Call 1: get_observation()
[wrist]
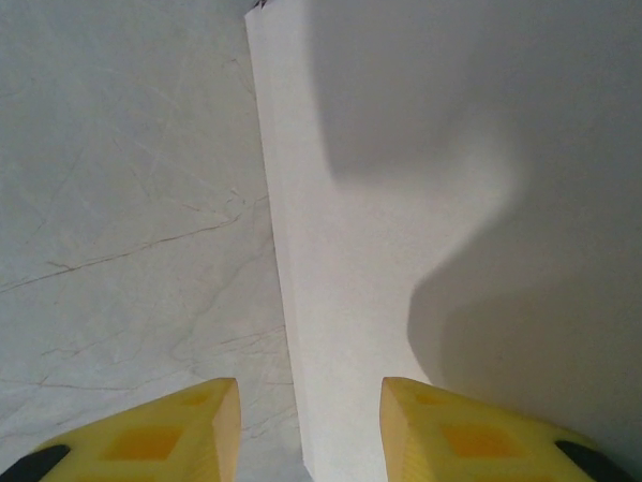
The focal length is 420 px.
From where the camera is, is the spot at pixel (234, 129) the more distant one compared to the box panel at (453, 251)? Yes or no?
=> Yes.
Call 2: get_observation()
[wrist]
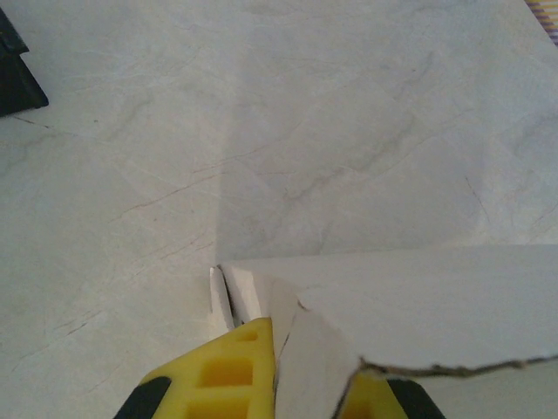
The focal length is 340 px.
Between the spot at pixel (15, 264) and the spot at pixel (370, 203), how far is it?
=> 211mm.
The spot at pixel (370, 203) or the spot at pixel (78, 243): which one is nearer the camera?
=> The spot at pixel (78, 243).
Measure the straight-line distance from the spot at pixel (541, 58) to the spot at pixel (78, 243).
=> 536mm.
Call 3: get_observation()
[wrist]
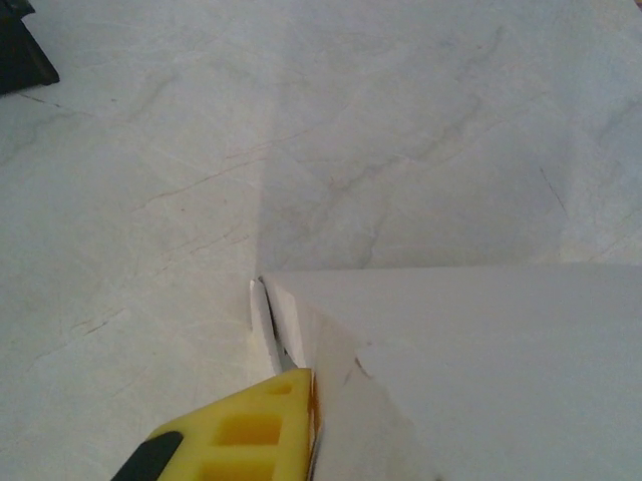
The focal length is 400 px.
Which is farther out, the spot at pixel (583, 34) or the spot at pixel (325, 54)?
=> The spot at pixel (583, 34).
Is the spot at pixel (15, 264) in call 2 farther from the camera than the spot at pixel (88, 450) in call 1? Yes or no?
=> Yes.
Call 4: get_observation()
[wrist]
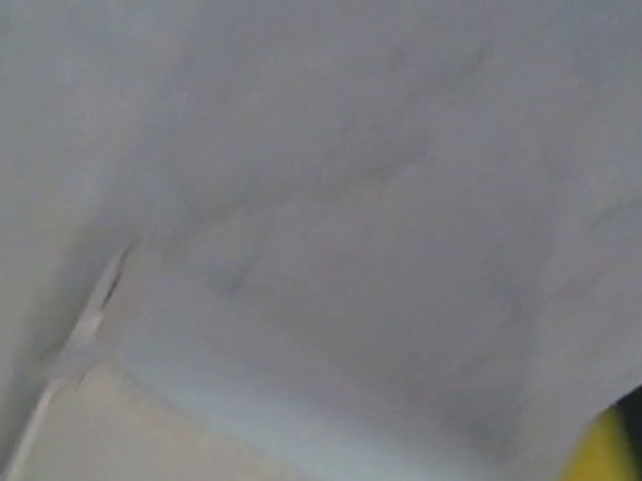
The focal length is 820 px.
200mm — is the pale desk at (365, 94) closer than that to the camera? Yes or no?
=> No.
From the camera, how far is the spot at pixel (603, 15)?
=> 592mm.
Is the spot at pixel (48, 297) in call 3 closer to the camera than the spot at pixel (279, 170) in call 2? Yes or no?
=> Yes.
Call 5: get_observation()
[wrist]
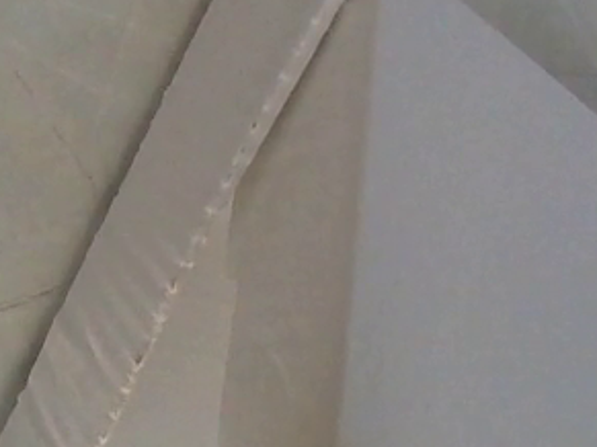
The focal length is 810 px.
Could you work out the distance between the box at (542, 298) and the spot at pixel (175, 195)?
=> 63mm.
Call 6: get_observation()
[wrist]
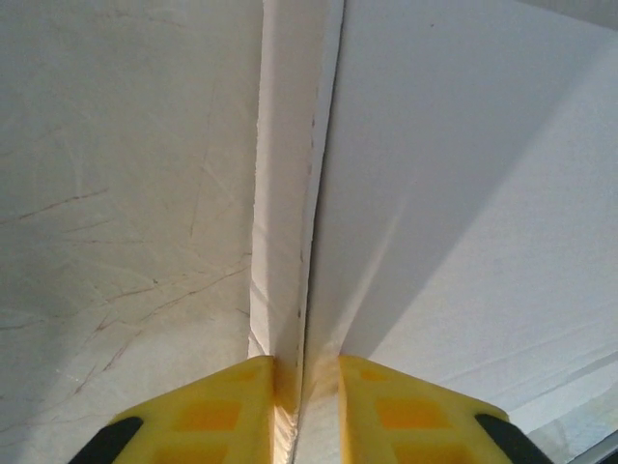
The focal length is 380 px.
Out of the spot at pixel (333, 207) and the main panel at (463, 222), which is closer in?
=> The spot at pixel (333, 207).
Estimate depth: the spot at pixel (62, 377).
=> 91mm.
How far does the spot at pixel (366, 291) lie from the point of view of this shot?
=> 123mm.
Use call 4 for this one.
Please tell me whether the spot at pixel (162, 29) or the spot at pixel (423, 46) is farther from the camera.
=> The spot at pixel (423, 46).
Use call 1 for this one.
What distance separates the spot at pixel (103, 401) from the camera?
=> 148mm.
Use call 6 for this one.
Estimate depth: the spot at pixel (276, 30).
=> 83mm.
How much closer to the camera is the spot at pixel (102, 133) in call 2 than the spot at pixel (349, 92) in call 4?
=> 236mm.
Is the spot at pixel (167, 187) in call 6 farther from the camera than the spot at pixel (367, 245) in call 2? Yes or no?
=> No.
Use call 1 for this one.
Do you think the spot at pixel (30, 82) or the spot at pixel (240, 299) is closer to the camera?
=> The spot at pixel (30, 82).
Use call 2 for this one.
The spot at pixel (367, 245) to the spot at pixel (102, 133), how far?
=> 180mm.
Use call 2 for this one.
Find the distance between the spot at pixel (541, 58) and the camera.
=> 419mm.
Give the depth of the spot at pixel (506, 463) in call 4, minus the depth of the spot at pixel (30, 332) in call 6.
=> 304mm.
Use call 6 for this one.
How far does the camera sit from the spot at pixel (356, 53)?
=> 92mm.
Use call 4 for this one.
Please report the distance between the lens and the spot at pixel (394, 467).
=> 226mm.
